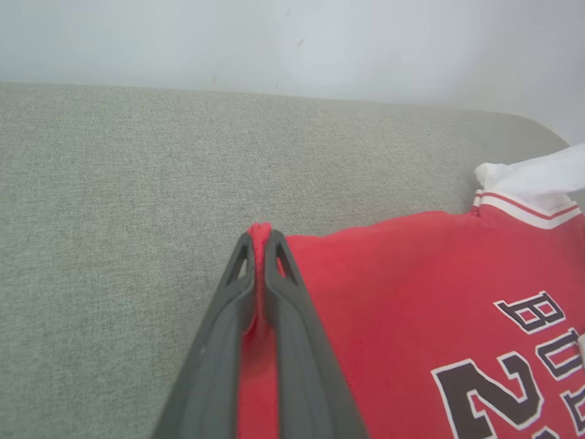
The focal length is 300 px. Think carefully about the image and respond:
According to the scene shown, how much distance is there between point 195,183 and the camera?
0.652 feet

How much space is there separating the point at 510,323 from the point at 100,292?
0.891ft

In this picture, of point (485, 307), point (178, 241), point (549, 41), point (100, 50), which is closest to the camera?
point (178, 241)

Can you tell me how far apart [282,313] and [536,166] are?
326 mm

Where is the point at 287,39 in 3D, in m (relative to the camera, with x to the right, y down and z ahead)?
(-0.007, -0.256, 0.424)

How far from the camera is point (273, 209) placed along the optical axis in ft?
0.679

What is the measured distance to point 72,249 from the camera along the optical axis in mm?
143

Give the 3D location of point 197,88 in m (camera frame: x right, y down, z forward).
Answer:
(-0.139, -0.194, 0.422)

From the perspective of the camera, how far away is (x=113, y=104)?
23.1cm

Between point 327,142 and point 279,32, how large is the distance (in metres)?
0.231

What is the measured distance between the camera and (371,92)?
1.827ft

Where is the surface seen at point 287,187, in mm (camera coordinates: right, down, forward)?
(-4, -24, 226)

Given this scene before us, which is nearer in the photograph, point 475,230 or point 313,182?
point 313,182

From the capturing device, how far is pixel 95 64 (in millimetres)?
345

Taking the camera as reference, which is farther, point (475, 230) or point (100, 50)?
point (100, 50)

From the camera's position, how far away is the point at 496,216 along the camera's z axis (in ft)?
0.915

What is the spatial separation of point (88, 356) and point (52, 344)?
0.68 inches

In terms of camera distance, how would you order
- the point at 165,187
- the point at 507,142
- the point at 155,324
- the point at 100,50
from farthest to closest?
the point at 507,142 → the point at 100,50 → the point at 165,187 → the point at 155,324

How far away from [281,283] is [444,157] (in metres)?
0.323

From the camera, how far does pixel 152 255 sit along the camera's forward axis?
0.512 ft

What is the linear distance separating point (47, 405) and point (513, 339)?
0.280 m

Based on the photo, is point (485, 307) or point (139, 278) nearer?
point (139, 278)

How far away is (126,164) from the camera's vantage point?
0.621 ft
